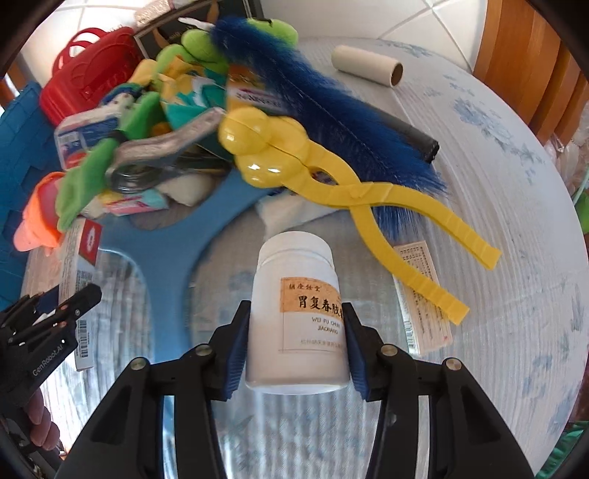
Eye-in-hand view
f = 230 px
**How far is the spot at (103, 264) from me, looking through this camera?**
18.7 cm

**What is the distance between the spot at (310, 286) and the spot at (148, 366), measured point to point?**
7.3 cm

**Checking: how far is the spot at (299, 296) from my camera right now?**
9.2 cm

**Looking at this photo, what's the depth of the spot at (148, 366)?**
6.2 cm

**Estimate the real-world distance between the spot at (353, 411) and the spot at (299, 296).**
9.5 cm

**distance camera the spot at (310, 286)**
9.5 cm

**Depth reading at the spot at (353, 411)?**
11.5 cm

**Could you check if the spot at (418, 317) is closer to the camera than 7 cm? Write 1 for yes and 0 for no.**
0

